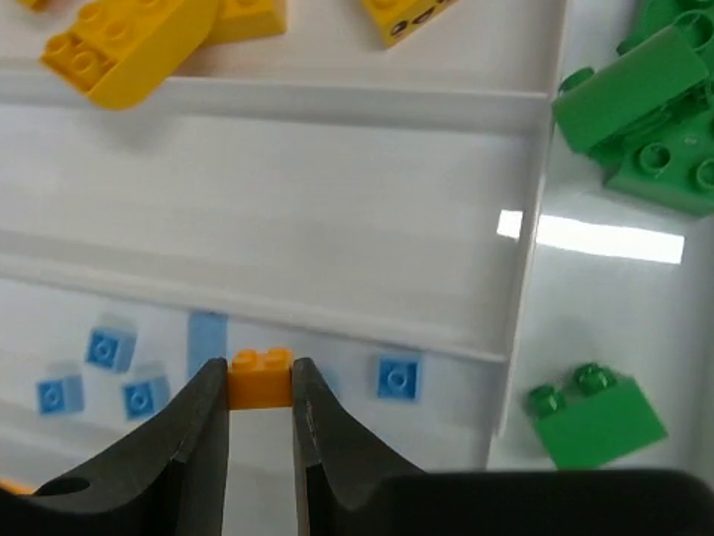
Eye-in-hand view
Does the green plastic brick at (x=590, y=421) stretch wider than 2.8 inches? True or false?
False.
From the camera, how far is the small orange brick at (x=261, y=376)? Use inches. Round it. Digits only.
6
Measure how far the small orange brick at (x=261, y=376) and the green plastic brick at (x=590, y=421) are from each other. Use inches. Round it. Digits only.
4
